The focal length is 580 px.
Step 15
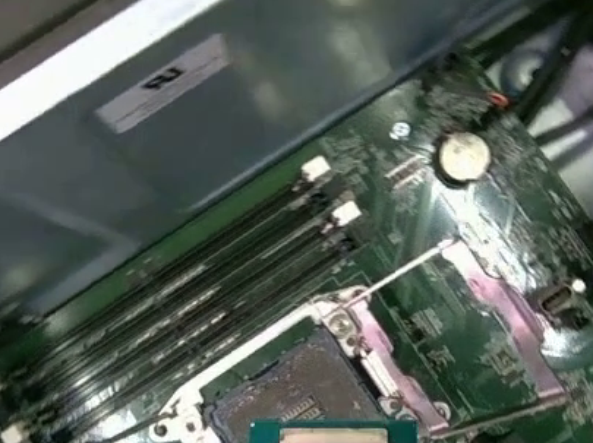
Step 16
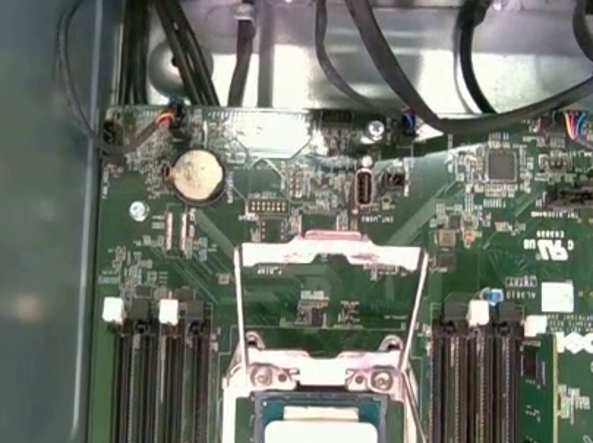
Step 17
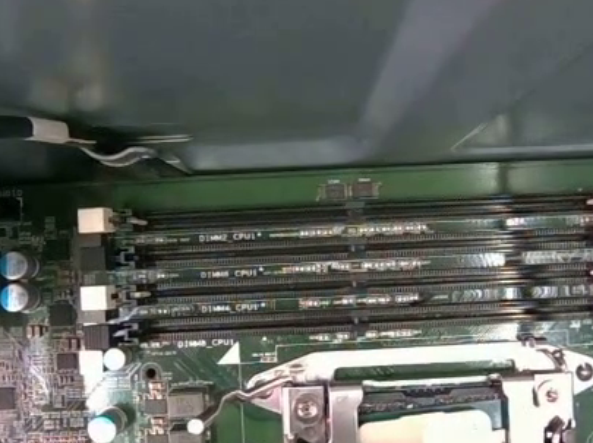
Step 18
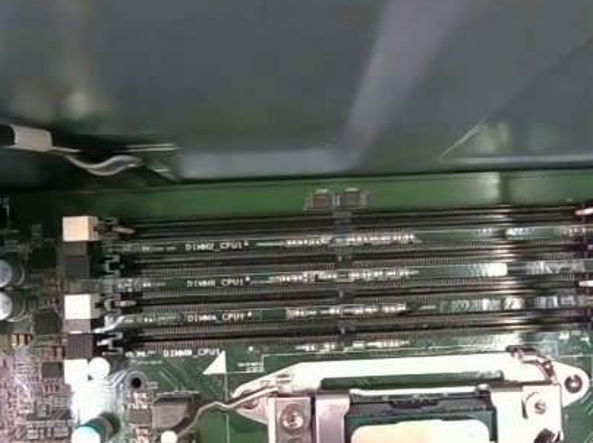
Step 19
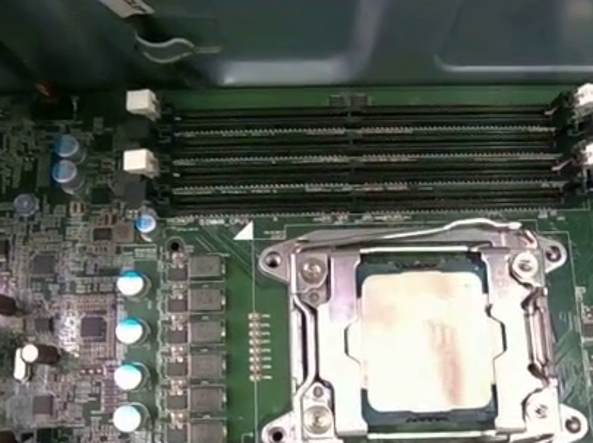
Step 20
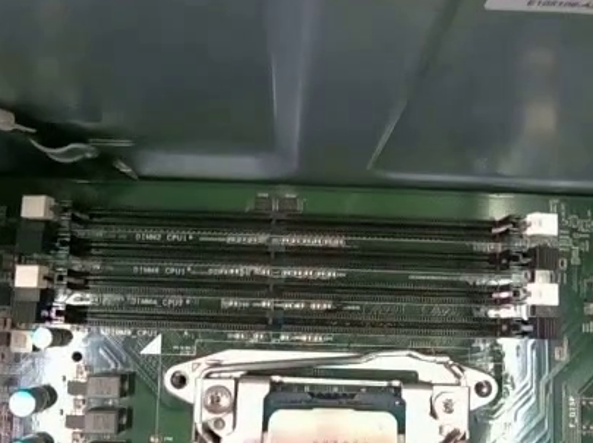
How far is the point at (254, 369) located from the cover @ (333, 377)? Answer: 2.4 cm
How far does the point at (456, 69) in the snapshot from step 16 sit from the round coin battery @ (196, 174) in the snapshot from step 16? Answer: 12.2 cm
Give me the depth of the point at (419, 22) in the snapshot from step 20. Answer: 9.5 cm
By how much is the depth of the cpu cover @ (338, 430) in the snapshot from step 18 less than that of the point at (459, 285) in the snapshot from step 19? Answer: 2.7 cm
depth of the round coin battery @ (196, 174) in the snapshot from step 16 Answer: 23.1 cm
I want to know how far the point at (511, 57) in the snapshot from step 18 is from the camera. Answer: 9.1 cm
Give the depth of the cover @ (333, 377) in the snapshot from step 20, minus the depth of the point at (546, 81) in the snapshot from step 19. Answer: -3.6 cm
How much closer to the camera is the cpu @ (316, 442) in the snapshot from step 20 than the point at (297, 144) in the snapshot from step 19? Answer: 3.4 cm
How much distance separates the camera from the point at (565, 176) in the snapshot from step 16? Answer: 23.9 cm
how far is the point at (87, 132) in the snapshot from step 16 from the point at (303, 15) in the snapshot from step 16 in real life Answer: 11.1 cm
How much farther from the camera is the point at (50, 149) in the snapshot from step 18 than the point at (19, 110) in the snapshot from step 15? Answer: 4.5 cm
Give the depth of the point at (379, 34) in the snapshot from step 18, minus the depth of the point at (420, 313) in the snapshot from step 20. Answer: -9.7 cm
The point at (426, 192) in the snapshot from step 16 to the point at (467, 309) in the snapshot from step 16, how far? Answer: 5.1 cm
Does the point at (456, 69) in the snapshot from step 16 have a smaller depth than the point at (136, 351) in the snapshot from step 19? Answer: Nope
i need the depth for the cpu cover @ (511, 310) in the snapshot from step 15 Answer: 23.0 cm
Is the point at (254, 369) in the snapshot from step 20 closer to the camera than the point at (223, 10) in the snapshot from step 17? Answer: Nope
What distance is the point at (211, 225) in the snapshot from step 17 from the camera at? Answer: 16.7 cm
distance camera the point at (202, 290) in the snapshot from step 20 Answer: 18.0 cm
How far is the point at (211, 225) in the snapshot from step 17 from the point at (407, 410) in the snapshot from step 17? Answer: 7.6 cm
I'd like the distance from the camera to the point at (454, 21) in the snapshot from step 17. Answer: 8.3 cm
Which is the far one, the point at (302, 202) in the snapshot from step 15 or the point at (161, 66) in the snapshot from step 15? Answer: The point at (302, 202) in the snapshot from step 15
